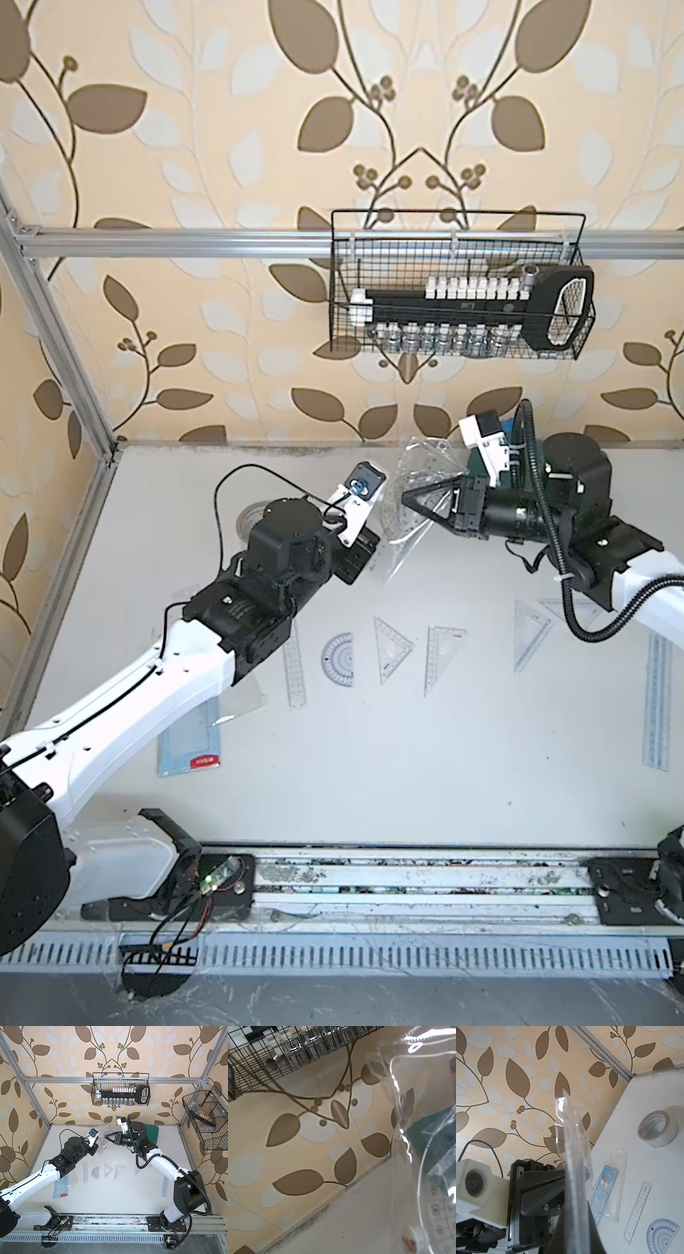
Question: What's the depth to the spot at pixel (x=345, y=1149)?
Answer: 55.0 cm

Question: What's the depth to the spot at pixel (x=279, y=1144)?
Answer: 49.2 cm

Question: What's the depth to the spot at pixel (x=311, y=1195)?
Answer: 56.7 cm

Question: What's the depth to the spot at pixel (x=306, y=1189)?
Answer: 55.6 cm

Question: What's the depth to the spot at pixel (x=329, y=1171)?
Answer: 56.0 cm

